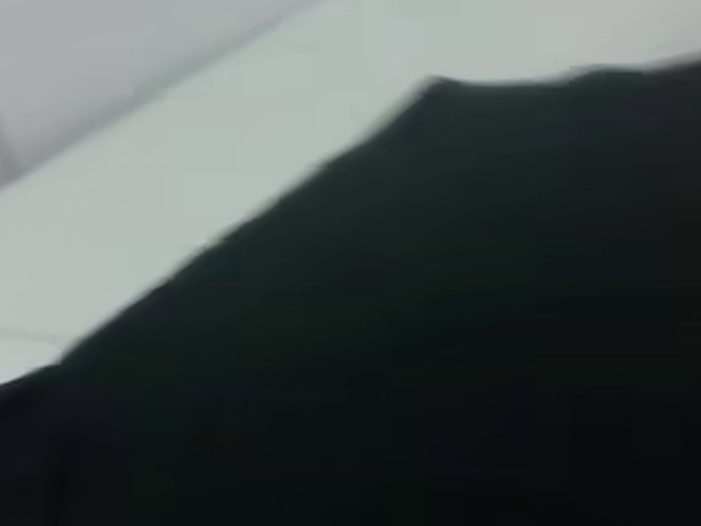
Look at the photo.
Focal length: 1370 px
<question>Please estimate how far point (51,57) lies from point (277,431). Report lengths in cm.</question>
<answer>55.8cm</answer>
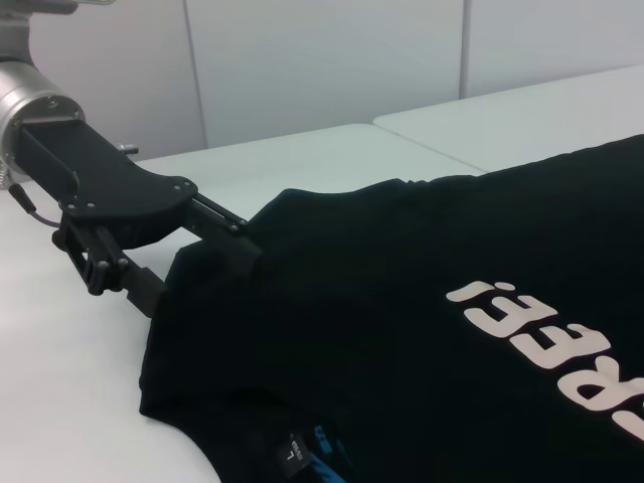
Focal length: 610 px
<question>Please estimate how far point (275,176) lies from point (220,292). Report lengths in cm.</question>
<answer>25.4cm</answer>
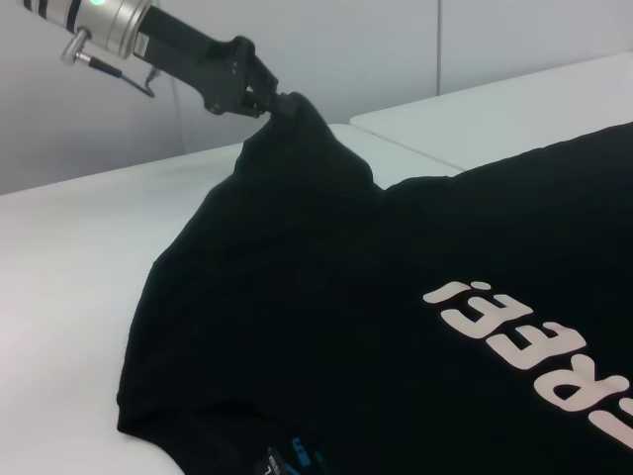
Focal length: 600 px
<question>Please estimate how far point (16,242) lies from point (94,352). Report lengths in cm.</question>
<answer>22.2cm</answer>
